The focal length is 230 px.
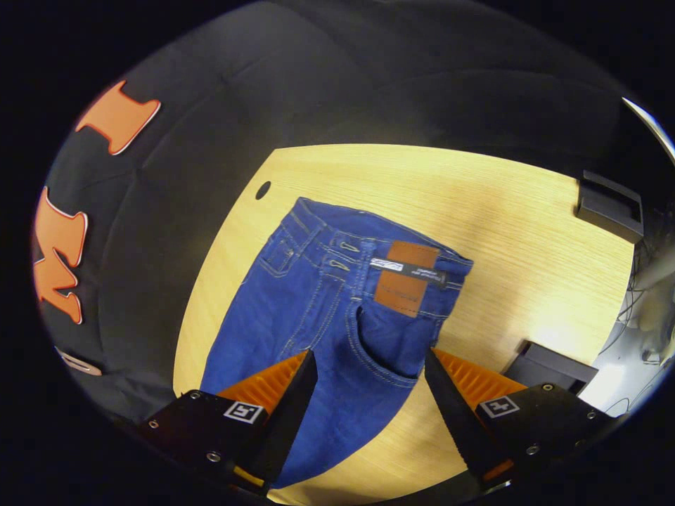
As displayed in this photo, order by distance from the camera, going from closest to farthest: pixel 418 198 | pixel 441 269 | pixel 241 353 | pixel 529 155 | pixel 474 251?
pixel 441 269 < pixel 474 251 < pixel 418 198 < pixel 241 353 < pixel 529 155

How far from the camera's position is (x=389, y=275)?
0.179 m

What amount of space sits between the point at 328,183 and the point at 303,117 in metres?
0.408

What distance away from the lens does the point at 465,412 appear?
59mm

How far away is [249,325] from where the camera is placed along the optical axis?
31.6 cm

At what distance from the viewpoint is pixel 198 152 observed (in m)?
0.448

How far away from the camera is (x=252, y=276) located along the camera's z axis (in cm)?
36.0

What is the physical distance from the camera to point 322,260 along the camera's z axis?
0.255 metres

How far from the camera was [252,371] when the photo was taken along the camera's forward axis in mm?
276

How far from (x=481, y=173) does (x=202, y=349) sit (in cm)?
65.7

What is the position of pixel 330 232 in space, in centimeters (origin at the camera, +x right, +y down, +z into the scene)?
(-1.0, -3.0, 28.4)

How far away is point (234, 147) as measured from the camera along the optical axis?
0.529m

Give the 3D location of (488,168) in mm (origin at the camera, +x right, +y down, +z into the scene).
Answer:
(168, -113, 198)

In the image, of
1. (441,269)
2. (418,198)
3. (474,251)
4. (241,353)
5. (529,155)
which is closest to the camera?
(441,269)

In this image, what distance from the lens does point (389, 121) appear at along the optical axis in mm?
615

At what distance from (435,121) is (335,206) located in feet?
2.088

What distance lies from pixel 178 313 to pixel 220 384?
411 millimetres

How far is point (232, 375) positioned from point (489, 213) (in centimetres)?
45.9

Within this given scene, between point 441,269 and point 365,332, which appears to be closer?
point 441,269

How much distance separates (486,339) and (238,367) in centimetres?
35.9

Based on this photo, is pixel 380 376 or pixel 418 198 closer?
pixel 380 376

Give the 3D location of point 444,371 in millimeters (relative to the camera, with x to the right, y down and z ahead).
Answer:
(57, 74, 98)

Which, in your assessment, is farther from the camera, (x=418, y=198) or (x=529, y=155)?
(x=529, y=155)
